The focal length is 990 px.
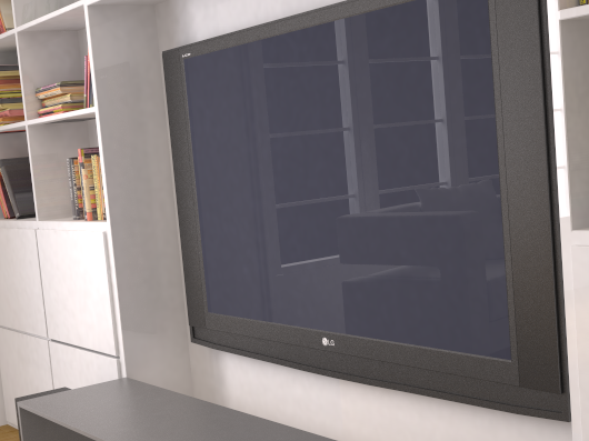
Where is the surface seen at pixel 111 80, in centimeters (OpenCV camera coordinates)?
(-67, -51, 359)

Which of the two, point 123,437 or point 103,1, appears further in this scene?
point 103,1

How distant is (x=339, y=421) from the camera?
3105mm

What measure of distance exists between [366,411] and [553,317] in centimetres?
86

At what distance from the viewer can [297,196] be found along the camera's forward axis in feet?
9.88

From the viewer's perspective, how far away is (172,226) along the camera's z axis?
3.75 metres

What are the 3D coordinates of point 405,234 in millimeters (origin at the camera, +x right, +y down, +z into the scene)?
(292, 39, 2662)

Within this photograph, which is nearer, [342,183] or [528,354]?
[528,354]

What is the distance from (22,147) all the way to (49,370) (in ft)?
3.94

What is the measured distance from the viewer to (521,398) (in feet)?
7.96

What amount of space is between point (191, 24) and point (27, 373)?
187 centimetres

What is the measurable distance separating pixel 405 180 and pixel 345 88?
0.34 meters

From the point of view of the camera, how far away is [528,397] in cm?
241

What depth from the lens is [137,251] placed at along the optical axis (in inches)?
144

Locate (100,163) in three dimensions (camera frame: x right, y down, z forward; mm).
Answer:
(-741, -217, 3726)

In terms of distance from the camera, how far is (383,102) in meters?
2.67

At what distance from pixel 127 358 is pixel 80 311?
354mm

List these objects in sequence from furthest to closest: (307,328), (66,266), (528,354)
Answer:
(66,266)
(307,328)
(528,354)

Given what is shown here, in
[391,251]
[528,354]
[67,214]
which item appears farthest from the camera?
[67,214]

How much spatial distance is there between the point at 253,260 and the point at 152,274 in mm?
616

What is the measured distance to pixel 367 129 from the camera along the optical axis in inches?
107

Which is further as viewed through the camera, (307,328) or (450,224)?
(307,328)

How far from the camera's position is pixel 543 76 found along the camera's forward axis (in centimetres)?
227
